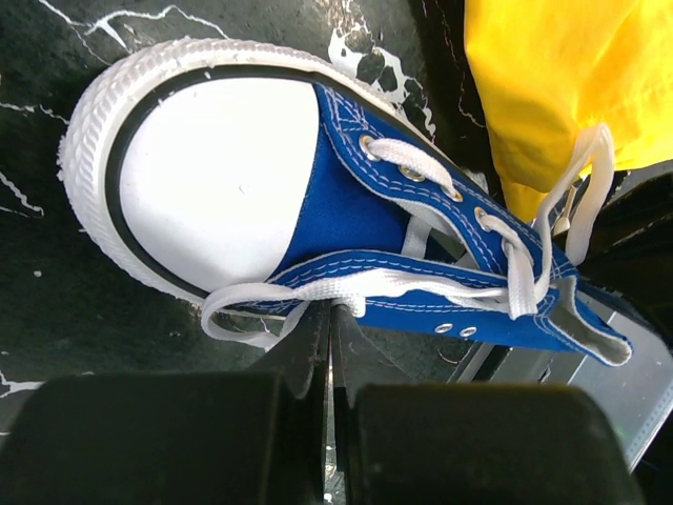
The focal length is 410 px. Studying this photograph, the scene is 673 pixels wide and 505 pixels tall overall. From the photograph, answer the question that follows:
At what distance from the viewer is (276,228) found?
123 millimetres

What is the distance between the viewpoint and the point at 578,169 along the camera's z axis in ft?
0.57

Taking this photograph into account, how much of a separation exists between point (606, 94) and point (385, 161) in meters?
0.16

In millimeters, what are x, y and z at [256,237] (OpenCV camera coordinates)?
(-24, -6, 122)

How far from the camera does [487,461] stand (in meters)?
0.03

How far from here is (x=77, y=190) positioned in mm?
102

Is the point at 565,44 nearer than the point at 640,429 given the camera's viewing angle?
Yes

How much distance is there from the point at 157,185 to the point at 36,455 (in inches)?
3.39

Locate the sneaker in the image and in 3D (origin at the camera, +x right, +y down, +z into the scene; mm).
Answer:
(347, 210), at (3, -14, 130)

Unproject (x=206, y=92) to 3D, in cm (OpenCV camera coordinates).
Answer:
(-3.4, -4.2, 10.4)

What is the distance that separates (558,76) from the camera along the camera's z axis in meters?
0.19

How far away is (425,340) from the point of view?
0.796ft

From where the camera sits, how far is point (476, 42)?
0.17 metres

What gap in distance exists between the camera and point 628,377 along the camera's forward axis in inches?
18.58

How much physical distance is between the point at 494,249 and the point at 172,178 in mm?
104

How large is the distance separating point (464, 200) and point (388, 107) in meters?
0.04

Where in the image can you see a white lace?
[315, 291]

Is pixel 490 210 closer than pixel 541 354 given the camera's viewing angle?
Yes

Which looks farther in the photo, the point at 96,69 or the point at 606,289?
the point at 606,289
